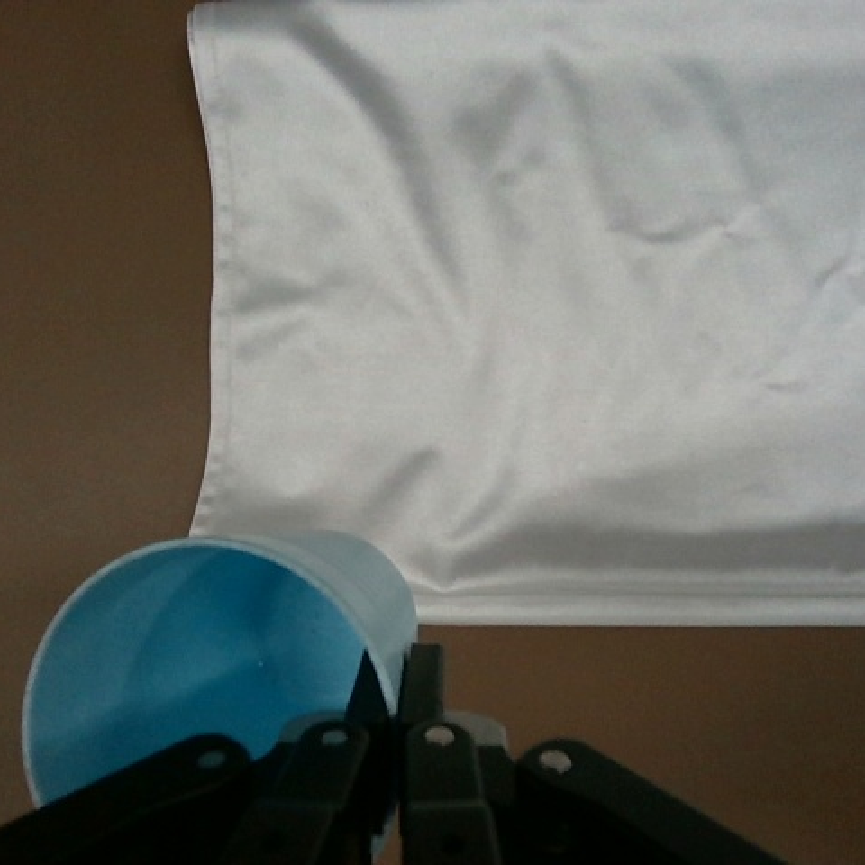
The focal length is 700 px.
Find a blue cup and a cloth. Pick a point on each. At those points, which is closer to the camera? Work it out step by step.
Blue cup: pixel (199, 635), depth ≈ 18.4 cm
Cloth: pixel (615, 305), depth ≈ 37.9 cm
Comparison: 18.4 < 37.9
Closer to the camera: blue cup
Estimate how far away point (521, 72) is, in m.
0.382
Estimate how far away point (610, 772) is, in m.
0.108
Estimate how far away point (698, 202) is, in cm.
37.7
